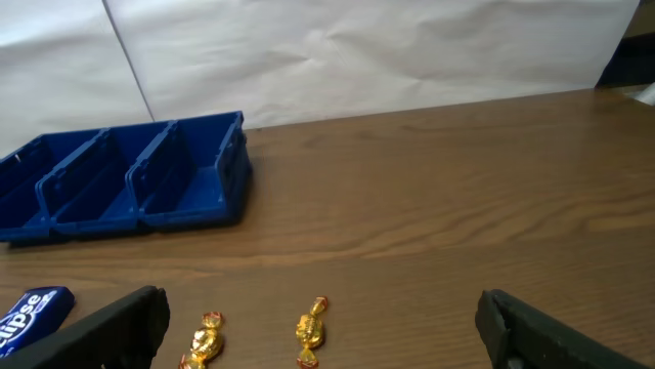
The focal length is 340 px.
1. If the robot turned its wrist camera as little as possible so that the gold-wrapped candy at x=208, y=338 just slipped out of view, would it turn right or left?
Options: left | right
right
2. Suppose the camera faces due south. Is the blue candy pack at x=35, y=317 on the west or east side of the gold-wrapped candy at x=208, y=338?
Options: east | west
east
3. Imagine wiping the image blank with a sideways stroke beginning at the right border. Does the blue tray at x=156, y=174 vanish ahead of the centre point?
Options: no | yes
no
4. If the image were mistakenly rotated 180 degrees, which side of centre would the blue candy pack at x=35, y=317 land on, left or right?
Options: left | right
right
